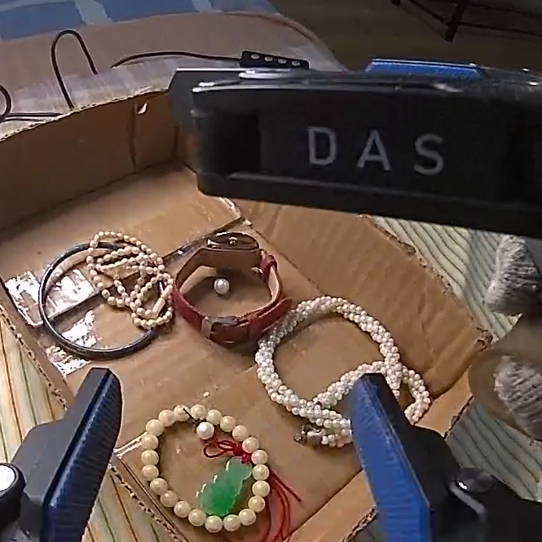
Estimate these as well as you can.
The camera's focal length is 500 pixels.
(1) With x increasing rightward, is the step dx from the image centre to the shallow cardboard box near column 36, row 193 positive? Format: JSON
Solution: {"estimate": "no"}
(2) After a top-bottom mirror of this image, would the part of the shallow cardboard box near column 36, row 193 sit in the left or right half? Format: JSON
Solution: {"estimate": "left"}
